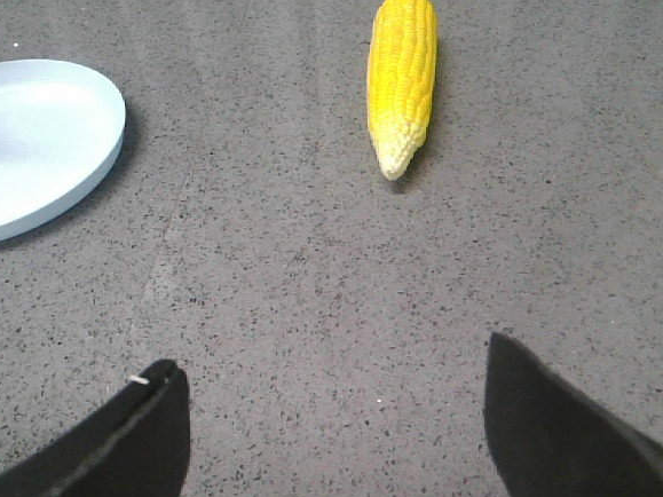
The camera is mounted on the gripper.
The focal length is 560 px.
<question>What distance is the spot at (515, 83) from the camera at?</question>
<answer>43.5 cm</answer>
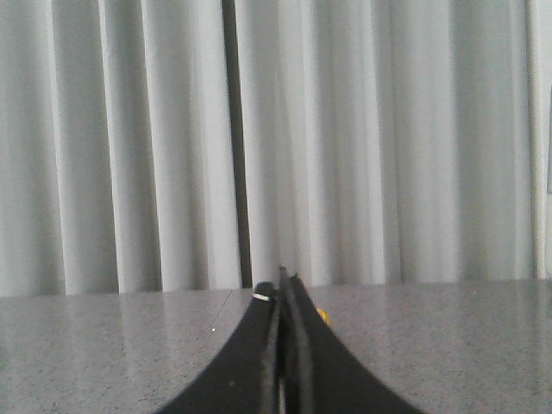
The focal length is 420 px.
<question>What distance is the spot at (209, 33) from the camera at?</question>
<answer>78.7 cm</answer>
